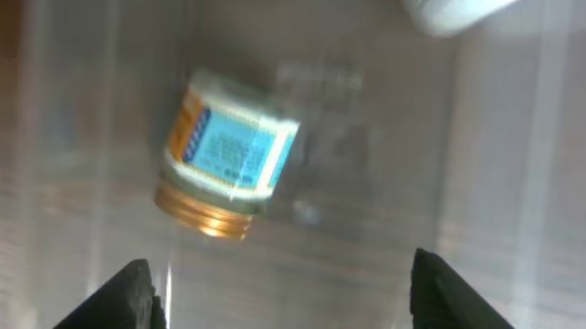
[request] Checking alignment with the gold-lidded jar seen at 228,148: does the arm go left or right?
[reply] left
